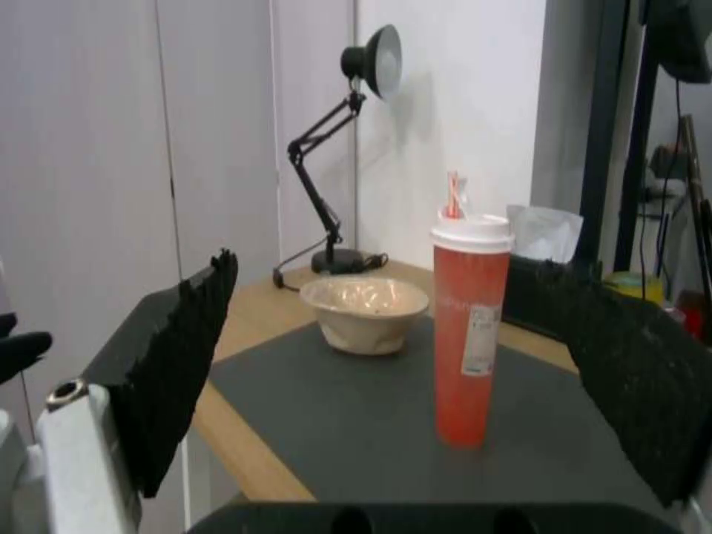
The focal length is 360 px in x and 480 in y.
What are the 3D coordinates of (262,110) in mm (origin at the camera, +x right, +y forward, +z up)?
(-346, 1312, 423)

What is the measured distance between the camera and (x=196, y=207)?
1.16 m

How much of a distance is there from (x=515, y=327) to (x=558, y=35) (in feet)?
1.61

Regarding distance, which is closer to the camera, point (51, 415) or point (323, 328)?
point (51, 415)

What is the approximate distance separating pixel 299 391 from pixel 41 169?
2.765 feet

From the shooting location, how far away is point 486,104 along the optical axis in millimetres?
831

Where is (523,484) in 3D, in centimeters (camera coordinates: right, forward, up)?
(17.0, 36.5, -16.8)

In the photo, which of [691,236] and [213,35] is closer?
[213,35]

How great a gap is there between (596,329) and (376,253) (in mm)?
1047

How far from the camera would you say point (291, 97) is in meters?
1.28

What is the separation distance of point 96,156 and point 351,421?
3.035 ft

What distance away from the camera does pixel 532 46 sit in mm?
746

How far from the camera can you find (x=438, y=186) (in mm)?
950

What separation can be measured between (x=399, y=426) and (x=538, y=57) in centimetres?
64.5

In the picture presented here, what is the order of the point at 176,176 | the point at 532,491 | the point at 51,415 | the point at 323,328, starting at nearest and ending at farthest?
1. the point at 51,415
2. the point at 532,491
3. the point at 323,328
4. the point at 176,176

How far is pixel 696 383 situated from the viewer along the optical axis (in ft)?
0.24

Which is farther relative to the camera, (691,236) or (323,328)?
(691,236)

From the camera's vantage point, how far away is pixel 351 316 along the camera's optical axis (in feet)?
1.76

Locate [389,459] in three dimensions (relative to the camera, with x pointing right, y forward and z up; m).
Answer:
(0.035, 0.399, -0.162)

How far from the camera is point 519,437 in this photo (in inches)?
16.76

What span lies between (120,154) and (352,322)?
0.84 meters

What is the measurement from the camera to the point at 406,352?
1.974 feet

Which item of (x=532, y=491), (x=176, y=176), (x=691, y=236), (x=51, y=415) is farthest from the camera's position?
(x=691, y=236)
